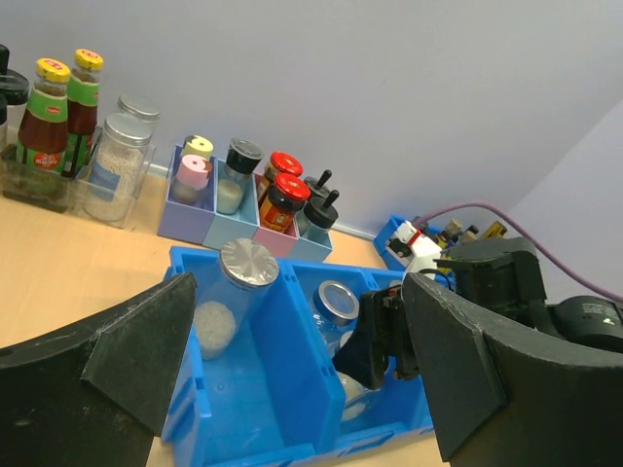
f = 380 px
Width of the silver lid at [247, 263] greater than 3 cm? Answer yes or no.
Yes
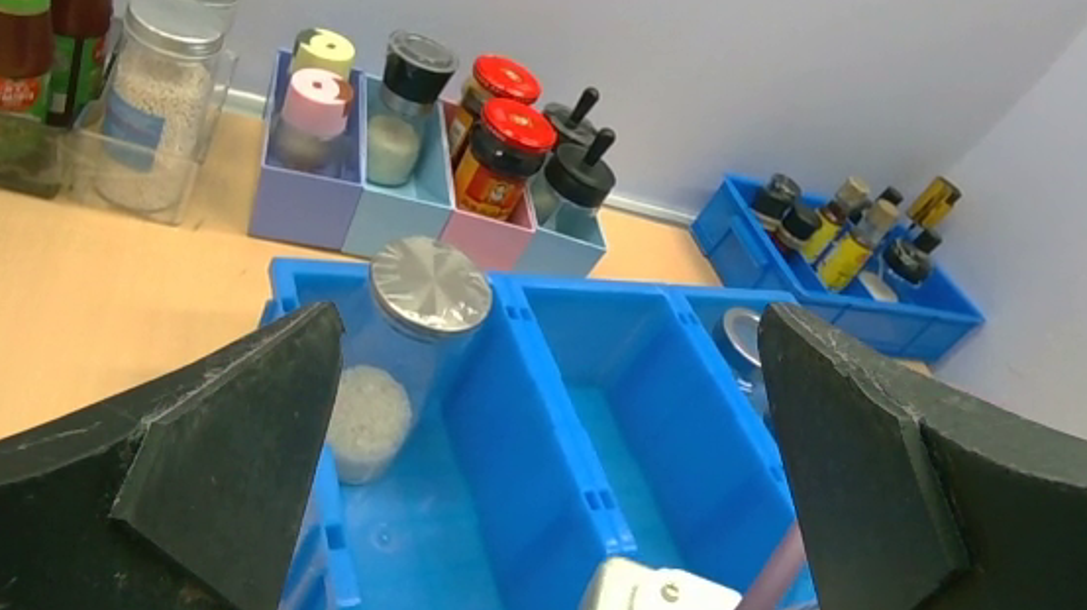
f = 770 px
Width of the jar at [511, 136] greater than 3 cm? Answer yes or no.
Yes
